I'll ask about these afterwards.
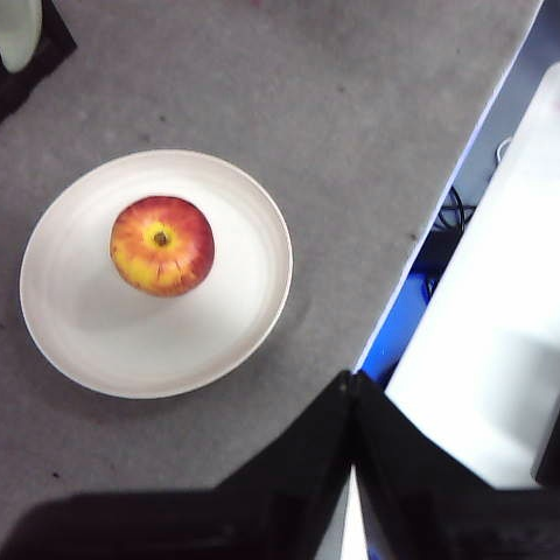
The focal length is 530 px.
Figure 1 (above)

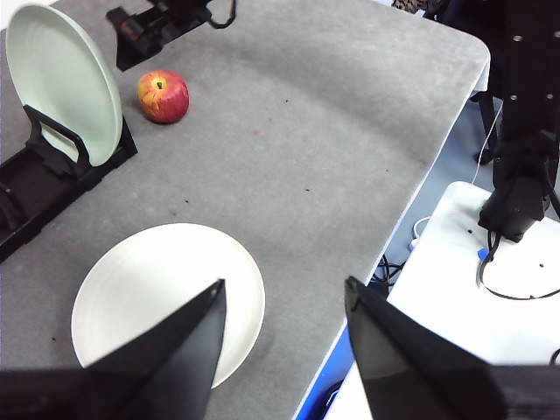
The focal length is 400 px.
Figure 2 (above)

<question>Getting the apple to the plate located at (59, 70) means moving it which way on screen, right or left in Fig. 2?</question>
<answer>left</answer>
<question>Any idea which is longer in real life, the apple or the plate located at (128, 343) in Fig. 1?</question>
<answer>plate</answer>
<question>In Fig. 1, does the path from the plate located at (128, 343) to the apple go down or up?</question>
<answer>up</answer>
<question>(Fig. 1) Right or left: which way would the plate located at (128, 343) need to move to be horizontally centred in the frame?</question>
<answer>right</answer>
